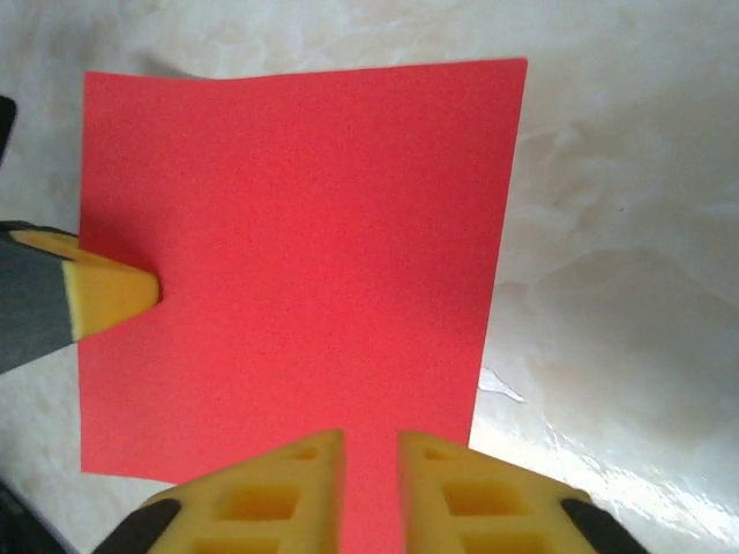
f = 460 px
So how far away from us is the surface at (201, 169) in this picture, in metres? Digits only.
0.197
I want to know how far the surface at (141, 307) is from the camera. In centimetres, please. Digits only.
20.7
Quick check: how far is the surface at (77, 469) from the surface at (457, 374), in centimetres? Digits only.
30.8
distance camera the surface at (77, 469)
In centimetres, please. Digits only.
31.6
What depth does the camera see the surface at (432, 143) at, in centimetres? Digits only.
13.8
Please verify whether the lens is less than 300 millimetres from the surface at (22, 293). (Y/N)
Y
